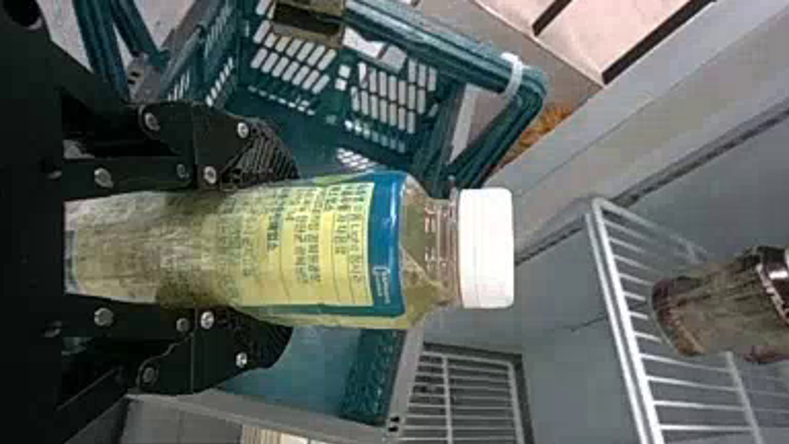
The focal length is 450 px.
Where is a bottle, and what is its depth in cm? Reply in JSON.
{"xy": [333, 251], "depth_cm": 13.9}
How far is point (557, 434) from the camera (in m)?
0.778
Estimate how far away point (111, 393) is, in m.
0.112
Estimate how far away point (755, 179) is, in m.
0.395
